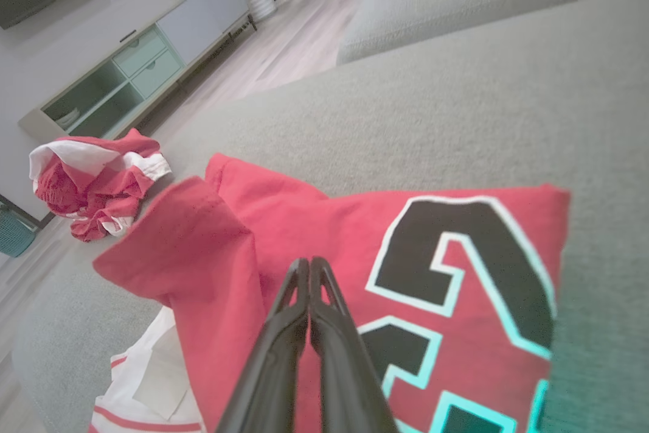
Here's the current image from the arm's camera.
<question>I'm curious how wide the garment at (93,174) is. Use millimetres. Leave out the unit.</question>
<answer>150</answer>
